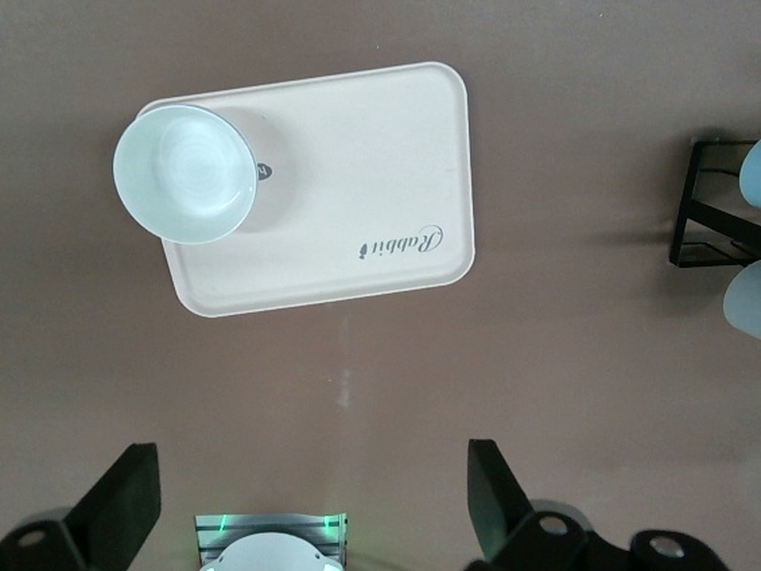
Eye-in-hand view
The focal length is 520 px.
1. Give the horizontal offset in the image from the fingertips to the light blue cup at (185, 166). [inches]
Left 5.5 in
2. Distance from the jaw tips to the light blue cup at (185, 166) along the approach axis? [inches]
12.7 in
